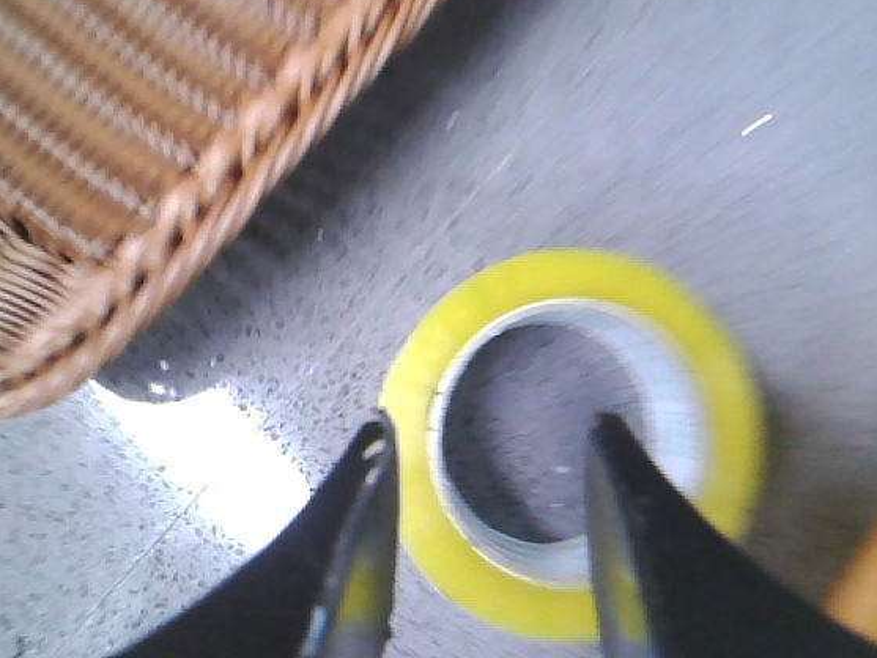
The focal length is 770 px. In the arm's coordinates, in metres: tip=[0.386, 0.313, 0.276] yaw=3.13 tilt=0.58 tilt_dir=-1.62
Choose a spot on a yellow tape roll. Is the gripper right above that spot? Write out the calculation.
Yellow tape roll: at (528, 587)
Where the gripper would land: (474, 454)
Offset right in the image: about 0.014 m
Offset up in the image: about -0.037 m
Image right, in the arm's axes = (cos(yaw), sin(yaw)) = (cos(3.13), sin(3.13)) = (-1.000, 0.012)
Image up, in the arm's axes = (-sin(yaw), cos(yaw)) = (-0.012, -1.000)
Move = offset right * image right + offset up * image up = 0.014 * (-1.000, 0.012) + (-0.037) * (-0.012, -1.000) = (-0.014, 0.037) m
Goal = tip + move = (0.386, 0.313) + (-0.014, 0.037) = (0.372, 0.350) m
Distance to move = sqrt((-0.014)^2 + 0.037^2) = 0.040 m
Lined up (within 0.02 m)? 0.040 >= 0.02, so no
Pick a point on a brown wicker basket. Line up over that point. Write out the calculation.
Brown wicker basket: at (167, 48)
Where the gripper would land: (474, 454)
Offset right in the image: about -0.100 m
Offset up in the image: about 0.137 m
Image right, in the arm's axes = (cos(yaw), sin(yaw)) = (cos(3.13), sin(3.13)) = (-1.000, 0.012)
Image up, in the arm's axes = (-sin(yaw), cos(yaw)) = (-0.012, -1.000)
Move = offset right * image right + offset up * image up = -0.100 * (-1.000, 0.012) + 0.137 * (-0.012, -1.000) = (0.098, -0.138) m
Goal = tip + move = (0.386, 0.313) + (0.098, -0.138) = (0.484, 0.175) m
Distance to move = sqrt(0.098^2 + (-0.138)^2) = 0.169 m
Lined up before moving (within 0.02 m)? 0.169 >= 0.02, so no
